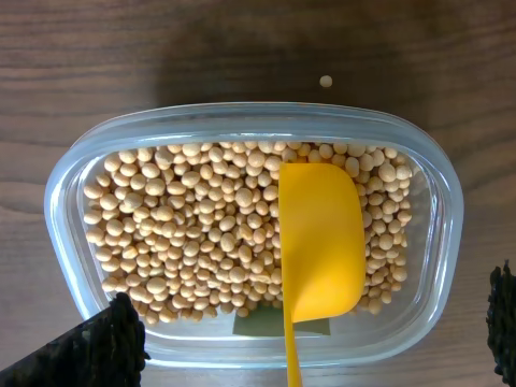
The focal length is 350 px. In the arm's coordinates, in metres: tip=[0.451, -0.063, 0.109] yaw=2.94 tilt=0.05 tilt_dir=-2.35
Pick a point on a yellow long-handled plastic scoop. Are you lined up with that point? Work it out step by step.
Yellow long-handled plastic scoop: at (321, 237)
Where the gripper would land: (299, 246)
Gap right in the picture ≈ 0.008 m
Gap up in the picture ≈ 0.002 m
Picture right, in the arm's axes = (cos(yaw), sin(yaw)) = (cos(2.94), sin(2.94)) = (-0.980, 0.200)
Picture up, in the arm's axes = (-sin(yaw), cos(yaw)) = (-0.200, -0.980)
Move = gap right · picture right + gap up · picture up = 0.008 · (-0.980, 0.200) + 0.002 · (-0.200, -0.980) = (-0.008, 0.000) m
New position = tip + move = (0.451, -0.063) + (-0.008, 0.000) = (0.443, -0.063) m
Distance to move = √((-0.008)² + 0.000²) = 0.008 m
Lined up (within 0.02 m)? 0.008 < 0.02, so yes
